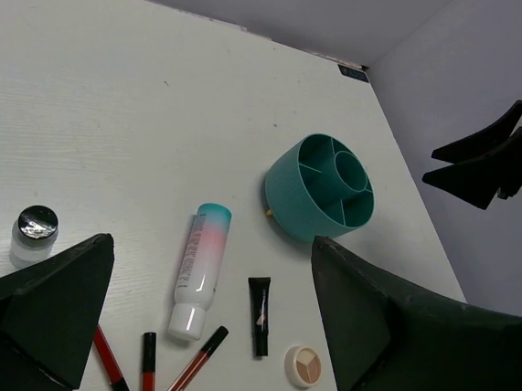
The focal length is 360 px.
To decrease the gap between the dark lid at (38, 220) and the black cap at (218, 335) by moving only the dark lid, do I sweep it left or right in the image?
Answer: right
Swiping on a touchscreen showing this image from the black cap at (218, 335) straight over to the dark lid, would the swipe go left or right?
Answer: left
